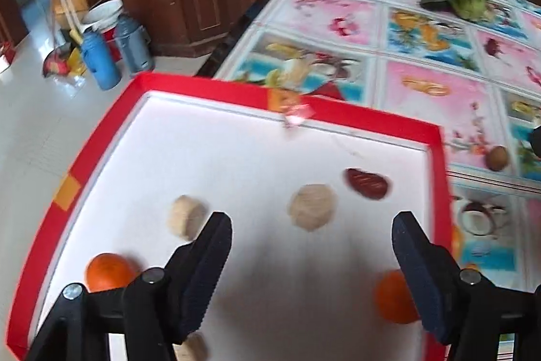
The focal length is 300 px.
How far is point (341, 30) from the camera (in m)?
0.353
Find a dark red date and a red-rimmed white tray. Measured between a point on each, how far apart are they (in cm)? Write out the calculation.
Dark red date: at (366, 183), depth ~ 20.5 cm
Red-rimmed white tray: at (362, 113), depth ~ 21.8 cm
Offset in the image plane ~ 5.0 cm
Depth offset = 21.8 - 20.5 = 1.3 cm
Straight-line distance = sqrt(offset in the image plane**2 + depth offset**2) = sqrt(5.0**2 + 1.3**2) = 5.2 cm
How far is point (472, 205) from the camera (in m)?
0.208
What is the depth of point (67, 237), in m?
0.157
